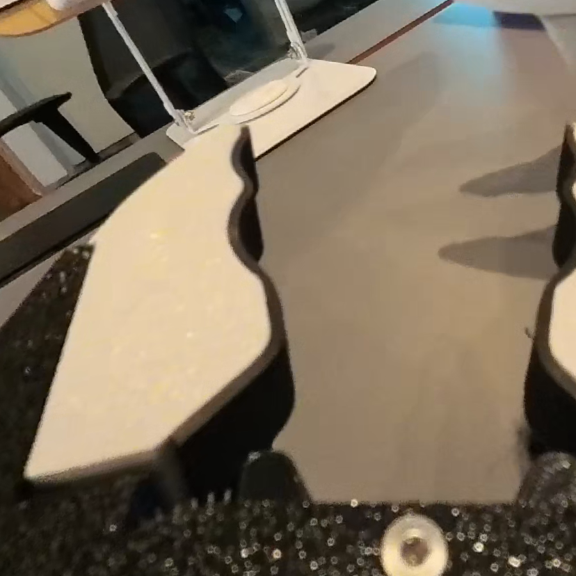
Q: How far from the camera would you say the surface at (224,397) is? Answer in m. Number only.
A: 0.074
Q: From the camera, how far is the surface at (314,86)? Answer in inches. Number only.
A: 20.0
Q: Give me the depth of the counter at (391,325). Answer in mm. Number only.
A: 242
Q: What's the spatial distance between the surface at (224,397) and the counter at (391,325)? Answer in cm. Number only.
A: 17.5
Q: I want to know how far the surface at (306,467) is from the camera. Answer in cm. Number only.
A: 21.6
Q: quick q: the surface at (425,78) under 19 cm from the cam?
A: No
